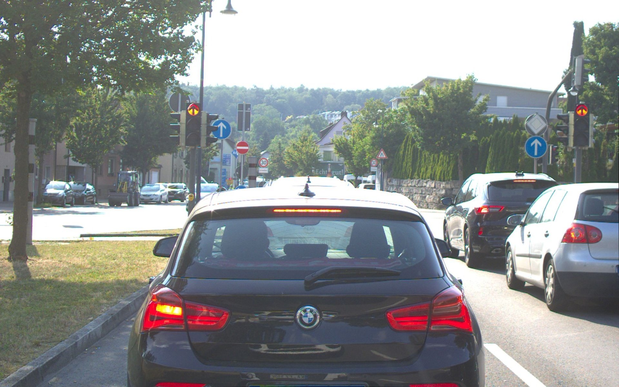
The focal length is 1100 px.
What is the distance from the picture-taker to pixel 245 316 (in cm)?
495

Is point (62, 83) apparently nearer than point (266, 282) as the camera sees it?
No

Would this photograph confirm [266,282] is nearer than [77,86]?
Yes

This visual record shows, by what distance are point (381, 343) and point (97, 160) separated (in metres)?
74.2

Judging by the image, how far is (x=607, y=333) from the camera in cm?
1097

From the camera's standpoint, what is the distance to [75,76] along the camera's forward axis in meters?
15.5

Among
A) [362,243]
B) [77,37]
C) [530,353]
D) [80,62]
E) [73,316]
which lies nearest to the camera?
[362,243]

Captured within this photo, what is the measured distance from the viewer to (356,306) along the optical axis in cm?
491

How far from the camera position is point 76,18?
15063 mm

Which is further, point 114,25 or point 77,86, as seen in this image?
point 114,25

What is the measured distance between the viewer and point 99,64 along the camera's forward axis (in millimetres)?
16020

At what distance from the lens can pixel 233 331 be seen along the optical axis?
4900 mm

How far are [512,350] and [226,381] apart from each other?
5.55m

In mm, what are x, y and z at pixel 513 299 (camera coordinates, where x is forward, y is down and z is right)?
(14020, 1386, 2616)

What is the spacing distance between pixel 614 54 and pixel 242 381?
1994 inches

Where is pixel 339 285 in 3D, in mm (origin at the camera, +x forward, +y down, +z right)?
(4942, 425, 144)

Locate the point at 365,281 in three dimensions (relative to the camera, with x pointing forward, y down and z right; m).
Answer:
(4.92, 0.41, 0.26)

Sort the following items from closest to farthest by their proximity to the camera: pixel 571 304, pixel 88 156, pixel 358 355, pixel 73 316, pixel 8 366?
pixel 358 355 → pixel 8 366 → pixel 73 316 → pixel 571 304 → pixel 88 156

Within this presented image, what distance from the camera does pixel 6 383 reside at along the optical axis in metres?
7.43

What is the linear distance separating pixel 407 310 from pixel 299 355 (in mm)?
515

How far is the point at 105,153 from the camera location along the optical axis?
76.7 meters

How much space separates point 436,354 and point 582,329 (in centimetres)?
676

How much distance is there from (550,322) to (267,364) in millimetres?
7551
